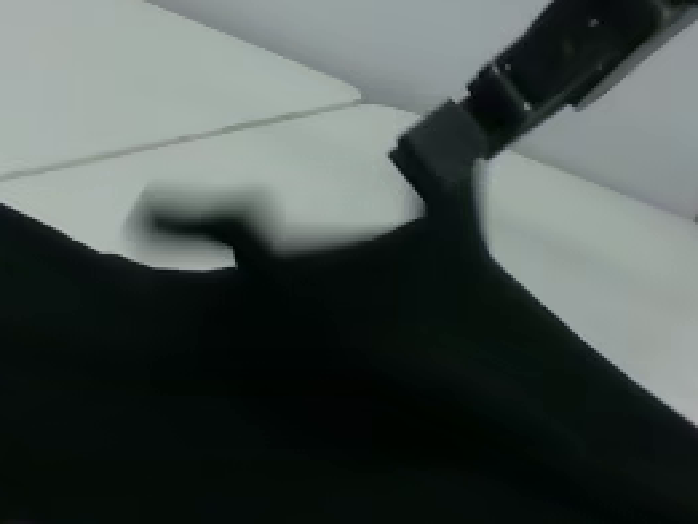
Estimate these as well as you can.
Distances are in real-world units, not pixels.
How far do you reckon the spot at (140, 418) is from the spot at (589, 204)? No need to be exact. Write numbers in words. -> seventeen inches
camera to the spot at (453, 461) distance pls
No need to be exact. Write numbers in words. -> twenty inches
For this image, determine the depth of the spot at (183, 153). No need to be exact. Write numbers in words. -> twenty-nine inches
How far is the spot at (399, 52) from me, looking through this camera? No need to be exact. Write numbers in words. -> thirty-eight inches
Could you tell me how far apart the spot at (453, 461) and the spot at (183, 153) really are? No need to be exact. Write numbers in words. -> eleven inches
